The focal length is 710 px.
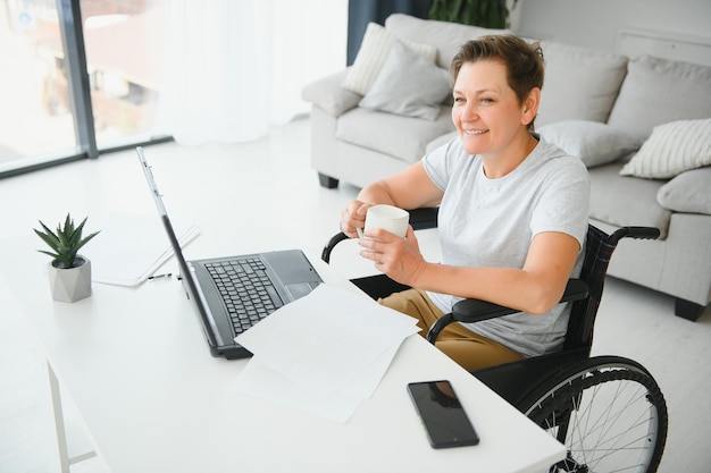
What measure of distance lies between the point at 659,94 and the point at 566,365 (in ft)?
6.57

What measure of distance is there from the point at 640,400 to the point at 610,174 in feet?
3.29

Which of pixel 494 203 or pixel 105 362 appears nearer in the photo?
pixel 105 362

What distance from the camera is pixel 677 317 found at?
107 inches

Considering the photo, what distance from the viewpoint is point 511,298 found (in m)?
1.38

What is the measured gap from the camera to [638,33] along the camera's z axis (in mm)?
5059

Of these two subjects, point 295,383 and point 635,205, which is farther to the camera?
point 635,205

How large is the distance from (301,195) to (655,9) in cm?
302

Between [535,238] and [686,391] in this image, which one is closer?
[535,238]

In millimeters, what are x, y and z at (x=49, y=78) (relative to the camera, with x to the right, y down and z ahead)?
(-1684, -868, 3932)

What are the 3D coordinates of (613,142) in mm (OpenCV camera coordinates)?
(1051, -383, 2906)

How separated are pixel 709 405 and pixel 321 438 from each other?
166 cm

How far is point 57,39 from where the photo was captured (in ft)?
12.5

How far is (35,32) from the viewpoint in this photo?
3783mm

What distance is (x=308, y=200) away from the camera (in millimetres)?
3625

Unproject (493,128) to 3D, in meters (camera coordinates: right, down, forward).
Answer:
(0.29, -0.23, 1.52)

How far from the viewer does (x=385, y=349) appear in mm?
1263

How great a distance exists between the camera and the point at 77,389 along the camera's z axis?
1140 millimetres

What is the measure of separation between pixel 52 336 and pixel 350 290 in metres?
0.57

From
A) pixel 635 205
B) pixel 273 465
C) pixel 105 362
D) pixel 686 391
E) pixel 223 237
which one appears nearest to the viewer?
pixel 273 465

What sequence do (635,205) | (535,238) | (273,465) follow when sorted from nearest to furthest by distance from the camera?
1. (273,465)
2. (535,238)
3. (635,205)

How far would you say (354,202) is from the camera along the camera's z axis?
1.68 m

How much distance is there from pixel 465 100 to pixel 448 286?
416 millimetres
